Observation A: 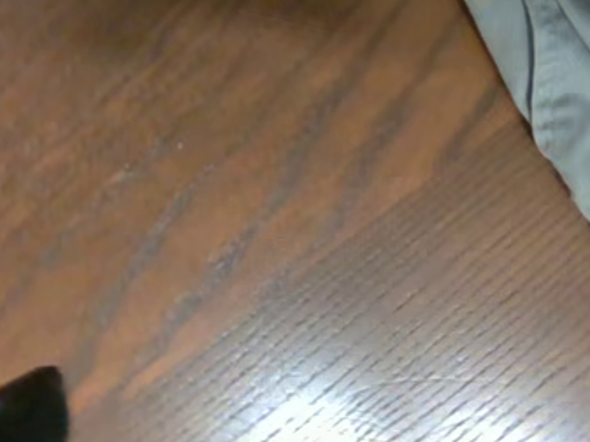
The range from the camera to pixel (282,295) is 21 centimeters.
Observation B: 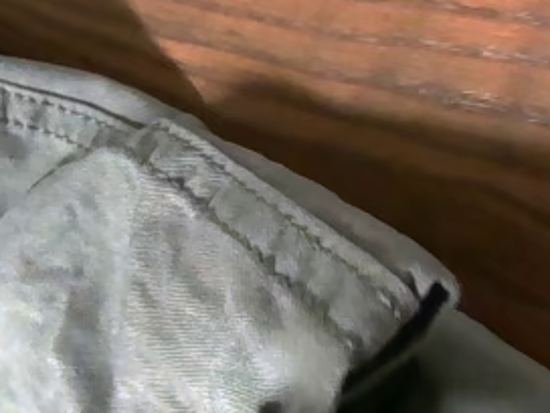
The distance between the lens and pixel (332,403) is 9 centimeters.
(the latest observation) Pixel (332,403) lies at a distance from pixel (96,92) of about 8 centimeters.
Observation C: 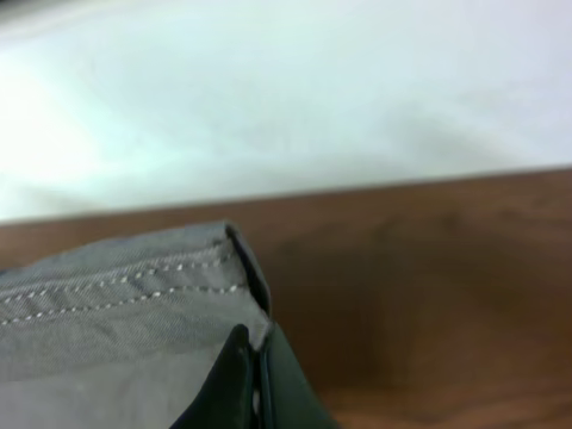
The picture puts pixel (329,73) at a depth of 47 centimeters.
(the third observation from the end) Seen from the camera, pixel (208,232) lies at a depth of 21 centimeters.
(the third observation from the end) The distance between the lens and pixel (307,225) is 20 centimeters.
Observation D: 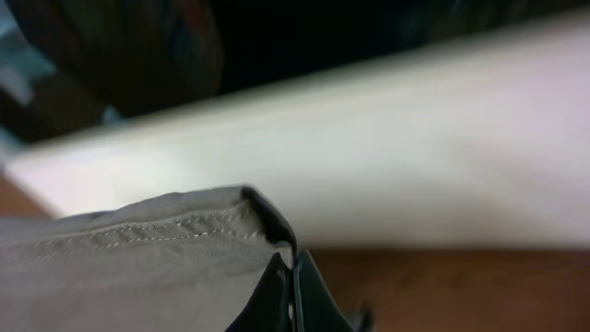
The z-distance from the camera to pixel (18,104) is 70 centimeters.
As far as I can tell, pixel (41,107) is 69 centimeters from the camera.
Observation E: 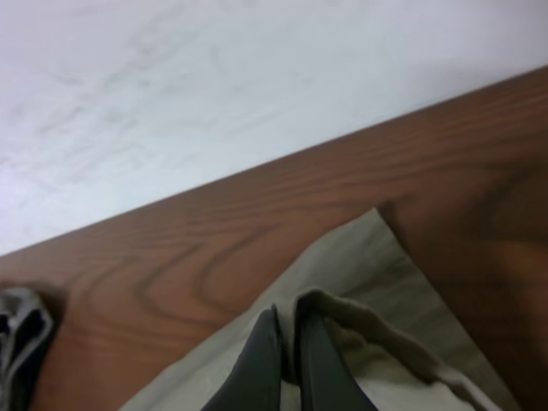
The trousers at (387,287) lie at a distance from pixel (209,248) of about 18 centimeters.
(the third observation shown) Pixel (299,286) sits 55 centimeters from the camera.
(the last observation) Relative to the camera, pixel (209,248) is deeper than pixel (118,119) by 6 centimeters.
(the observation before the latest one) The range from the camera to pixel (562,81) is 37 centimeters.
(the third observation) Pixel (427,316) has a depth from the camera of 48 centimeters.
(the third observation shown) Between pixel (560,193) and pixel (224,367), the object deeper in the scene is pixel (560,193).
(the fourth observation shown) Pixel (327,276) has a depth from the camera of 67 centimeters.
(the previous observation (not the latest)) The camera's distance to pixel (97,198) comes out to 84 centimeters.
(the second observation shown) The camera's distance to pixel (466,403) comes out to 9 centimeters.
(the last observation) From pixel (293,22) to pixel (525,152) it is 15 centimeters.
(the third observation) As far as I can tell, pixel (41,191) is 73 centimeters from the camera.
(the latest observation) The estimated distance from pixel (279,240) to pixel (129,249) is 22 centimeters.
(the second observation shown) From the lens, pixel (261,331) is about 10 centimeters away.
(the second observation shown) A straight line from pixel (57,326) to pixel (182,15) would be 7 centimeters long.
